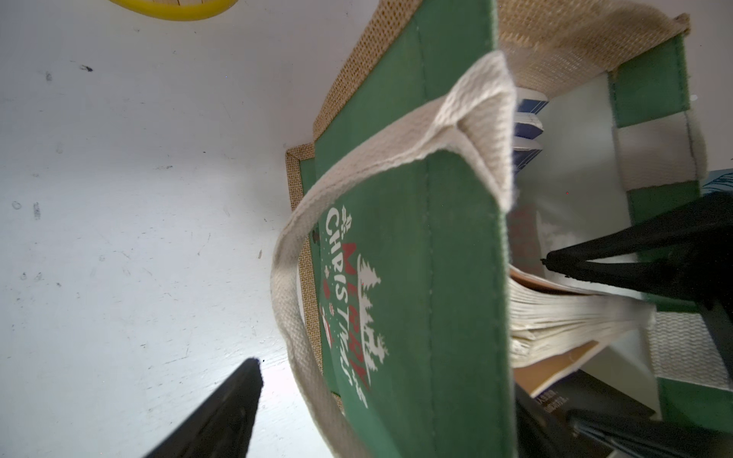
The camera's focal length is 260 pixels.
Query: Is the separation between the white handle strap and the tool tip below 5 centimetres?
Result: no
